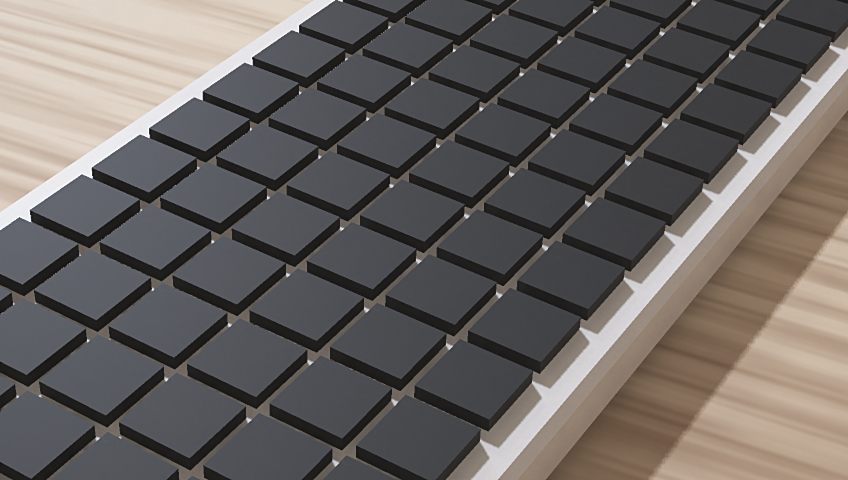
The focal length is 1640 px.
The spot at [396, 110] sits 0.376 m from the camera.
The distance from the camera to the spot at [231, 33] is 0.435 m.
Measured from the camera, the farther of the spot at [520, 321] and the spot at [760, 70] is the spot at [760, 70].
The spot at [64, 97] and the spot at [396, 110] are 0.089 m apart.
